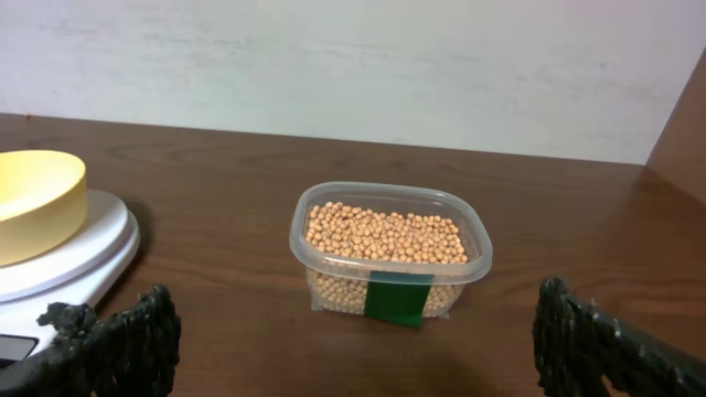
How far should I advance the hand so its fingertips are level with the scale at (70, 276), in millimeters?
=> 143 millimeters from the fingertips.
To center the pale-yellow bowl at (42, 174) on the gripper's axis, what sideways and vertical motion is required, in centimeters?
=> Go 28 centimeters to the left and 4 centimeters down.
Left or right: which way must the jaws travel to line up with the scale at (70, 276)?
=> Left for the scale at (70, 276).
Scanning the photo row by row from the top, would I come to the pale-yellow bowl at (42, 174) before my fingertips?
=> Yes.
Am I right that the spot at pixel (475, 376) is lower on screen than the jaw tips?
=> Yes.
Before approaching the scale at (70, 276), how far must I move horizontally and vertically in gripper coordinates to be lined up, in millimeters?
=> Aligning the claw with the scale at (70, 276) in the gripper's own frame takes 210 millimeters to the left and 93 millimeters down.
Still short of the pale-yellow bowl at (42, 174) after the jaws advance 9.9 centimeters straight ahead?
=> Yes
